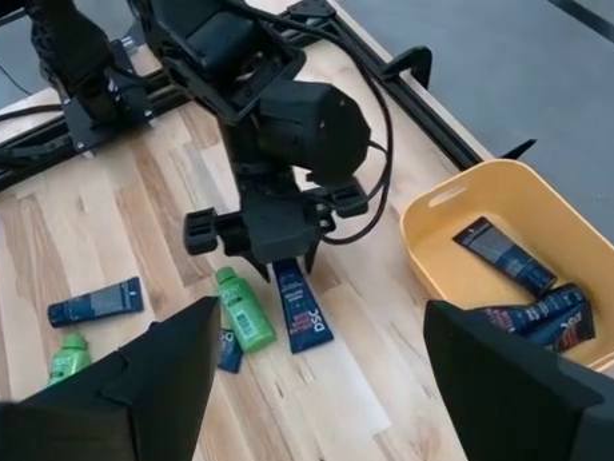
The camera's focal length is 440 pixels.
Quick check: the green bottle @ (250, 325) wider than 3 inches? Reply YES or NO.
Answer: NO
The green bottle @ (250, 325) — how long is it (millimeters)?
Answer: Best guess, 101 millimeters.
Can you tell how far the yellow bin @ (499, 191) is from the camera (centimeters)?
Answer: 45.8 centimeters.
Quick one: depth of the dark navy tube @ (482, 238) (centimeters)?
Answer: Roughly 46.4 centimeters from the viewpoint.
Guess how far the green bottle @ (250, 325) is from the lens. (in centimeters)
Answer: Looks like 44.9 centimeters.
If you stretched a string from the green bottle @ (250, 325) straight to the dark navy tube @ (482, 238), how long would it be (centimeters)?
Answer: It's about 26.4 centimeters.
